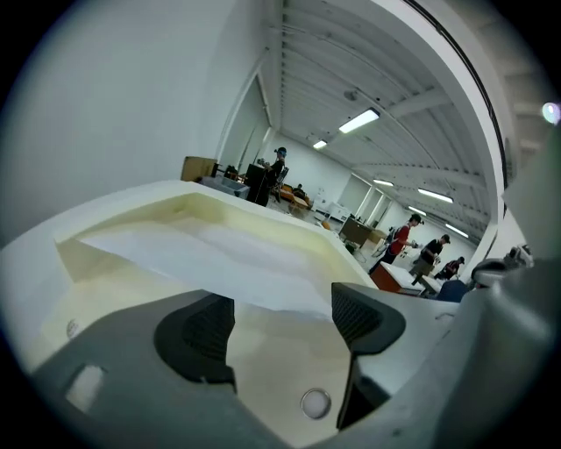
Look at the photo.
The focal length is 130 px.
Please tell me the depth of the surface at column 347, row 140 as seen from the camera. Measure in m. 3.31
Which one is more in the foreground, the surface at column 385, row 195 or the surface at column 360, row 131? surface at column 360, row 131
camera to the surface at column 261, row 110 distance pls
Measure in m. 2.66
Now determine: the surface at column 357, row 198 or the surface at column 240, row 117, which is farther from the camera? surface at column 357, row 198
